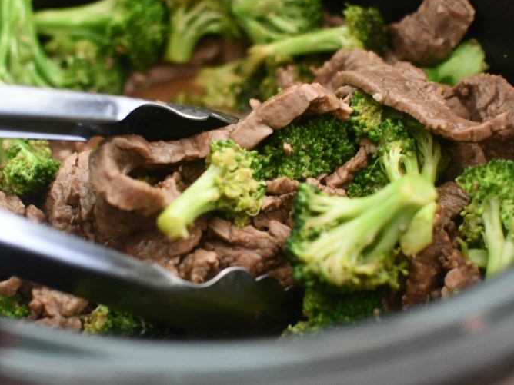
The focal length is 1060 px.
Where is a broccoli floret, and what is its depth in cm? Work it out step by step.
Position in the image: (354, 233)
Endpoints: (293, 265), (436, 193)
Apparent size = sqrt((436 - 293)^2 + (265 - 193)^2) = 160 px
Real size ≈ 5.4 cm
Depth = focal length * real size / apparent size = 1060 * 5.4 / 160 = 35.8 cm
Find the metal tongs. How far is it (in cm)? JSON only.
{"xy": [47, 114], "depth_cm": 35.4}
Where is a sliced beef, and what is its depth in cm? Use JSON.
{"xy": [445, 107], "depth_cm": 40.1}
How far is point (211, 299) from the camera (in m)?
0.35
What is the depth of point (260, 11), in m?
0.48
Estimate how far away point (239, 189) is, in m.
0.37
